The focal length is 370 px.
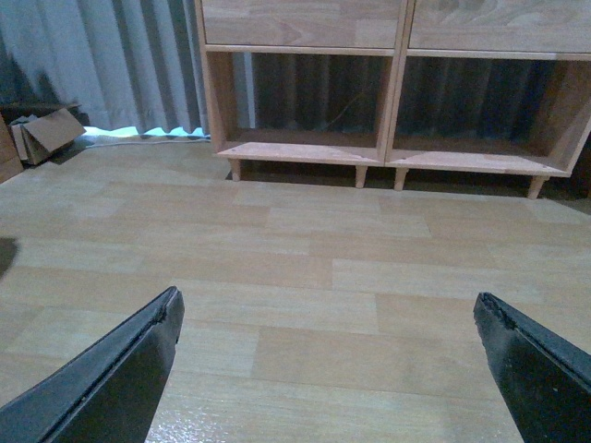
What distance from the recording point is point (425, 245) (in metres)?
1.010

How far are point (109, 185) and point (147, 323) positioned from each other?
1380 millimetres

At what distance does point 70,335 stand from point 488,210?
1.191 meters

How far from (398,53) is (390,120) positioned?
208 millimetres

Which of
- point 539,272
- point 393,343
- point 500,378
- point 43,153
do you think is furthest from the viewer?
point 43,153

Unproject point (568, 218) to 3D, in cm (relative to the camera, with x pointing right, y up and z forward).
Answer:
(85.3, 2.6, 114.0)

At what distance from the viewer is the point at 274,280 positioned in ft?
2.913

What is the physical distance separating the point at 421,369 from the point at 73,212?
1.076 m

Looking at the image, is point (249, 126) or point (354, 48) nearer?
point (354, 48)

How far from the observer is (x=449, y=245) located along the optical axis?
1016mm

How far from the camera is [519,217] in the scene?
1143 mm

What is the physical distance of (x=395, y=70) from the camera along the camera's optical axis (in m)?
1.094

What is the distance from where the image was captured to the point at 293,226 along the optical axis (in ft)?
3.570

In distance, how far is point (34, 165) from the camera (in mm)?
1433

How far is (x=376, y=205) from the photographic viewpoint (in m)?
1.196

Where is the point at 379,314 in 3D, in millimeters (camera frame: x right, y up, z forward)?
(182, -191, 801)

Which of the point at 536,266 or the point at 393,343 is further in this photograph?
the point at 536,266
